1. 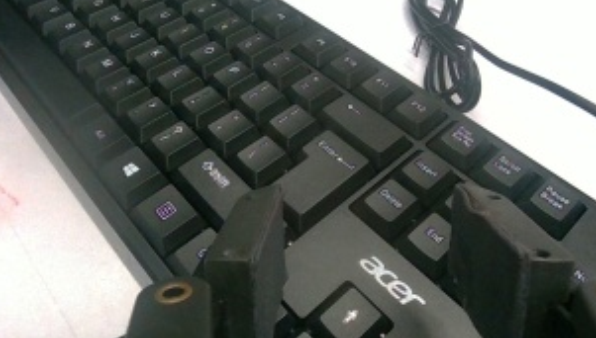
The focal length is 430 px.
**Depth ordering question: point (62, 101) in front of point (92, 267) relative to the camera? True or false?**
false

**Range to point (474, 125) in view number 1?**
0.16 meters

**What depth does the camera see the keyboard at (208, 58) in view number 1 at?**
0.19 meters

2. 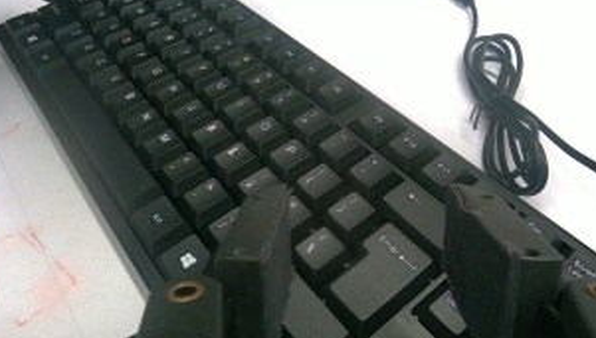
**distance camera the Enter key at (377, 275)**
0.14 meters

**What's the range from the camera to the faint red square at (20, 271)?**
0.18 meters

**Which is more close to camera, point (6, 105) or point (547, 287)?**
point (547, 287)

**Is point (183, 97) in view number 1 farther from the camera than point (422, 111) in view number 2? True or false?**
false

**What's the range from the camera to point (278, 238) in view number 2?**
0.08 meters

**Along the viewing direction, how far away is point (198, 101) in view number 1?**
0.18 meters

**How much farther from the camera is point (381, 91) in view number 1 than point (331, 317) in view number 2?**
0.04 meters

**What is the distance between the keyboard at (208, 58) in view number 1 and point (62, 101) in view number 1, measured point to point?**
0.06 meters

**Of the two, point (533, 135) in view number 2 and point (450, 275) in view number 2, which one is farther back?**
point (533, 135) in view number 2

